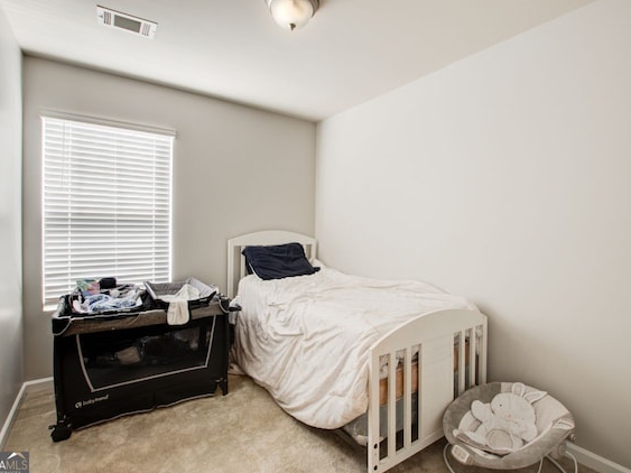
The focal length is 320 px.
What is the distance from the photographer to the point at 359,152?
3226mm

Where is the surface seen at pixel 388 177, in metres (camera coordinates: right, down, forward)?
(0.66, -0.53, 2.92)

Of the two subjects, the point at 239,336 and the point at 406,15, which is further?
the point at 239,336

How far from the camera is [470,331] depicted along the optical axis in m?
2.00

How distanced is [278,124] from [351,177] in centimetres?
99

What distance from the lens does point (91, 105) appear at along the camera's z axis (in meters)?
2.54

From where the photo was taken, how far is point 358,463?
1.72m

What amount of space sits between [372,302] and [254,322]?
1004mm

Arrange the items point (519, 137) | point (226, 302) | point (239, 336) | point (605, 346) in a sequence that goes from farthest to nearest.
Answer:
1. point (239, 336)
2. point (226, 302)
3. point (519, 137)
4. point (605, 346)

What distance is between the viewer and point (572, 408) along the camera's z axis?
1.80 m

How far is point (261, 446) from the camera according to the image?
1.84m

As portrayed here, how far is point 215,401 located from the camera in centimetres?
230

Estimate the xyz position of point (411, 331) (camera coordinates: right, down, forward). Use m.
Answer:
(0.49, 0.48, 1.65)

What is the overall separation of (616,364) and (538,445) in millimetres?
636

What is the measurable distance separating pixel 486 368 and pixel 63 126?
352 centimetres

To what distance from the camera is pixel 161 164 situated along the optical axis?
287 centimetres

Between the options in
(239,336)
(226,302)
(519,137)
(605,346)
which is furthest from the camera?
(239,336)

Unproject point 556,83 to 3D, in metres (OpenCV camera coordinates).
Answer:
(1.39, -0.88, 1.85)

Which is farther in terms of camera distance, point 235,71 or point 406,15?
point 235,71

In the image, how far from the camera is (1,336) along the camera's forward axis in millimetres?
1836

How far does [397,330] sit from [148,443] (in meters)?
1.56

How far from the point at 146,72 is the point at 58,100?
66 cm

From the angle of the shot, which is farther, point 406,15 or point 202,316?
point 202,316
